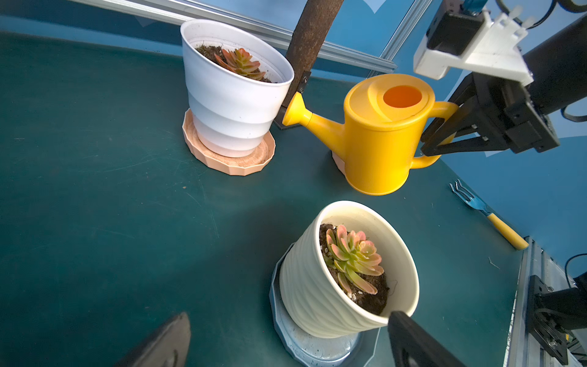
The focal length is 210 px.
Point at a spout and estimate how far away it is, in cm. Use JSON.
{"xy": [329, 130], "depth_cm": 28.2}
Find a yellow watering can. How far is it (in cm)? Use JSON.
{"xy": [363, 144], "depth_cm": 24.7}
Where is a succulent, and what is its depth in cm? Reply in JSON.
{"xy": [239, 64], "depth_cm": 24.3}
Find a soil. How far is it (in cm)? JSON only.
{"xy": [371, 302], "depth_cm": 18.1}
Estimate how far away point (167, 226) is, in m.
0.215
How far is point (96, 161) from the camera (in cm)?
22.4
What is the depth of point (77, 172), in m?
0.210
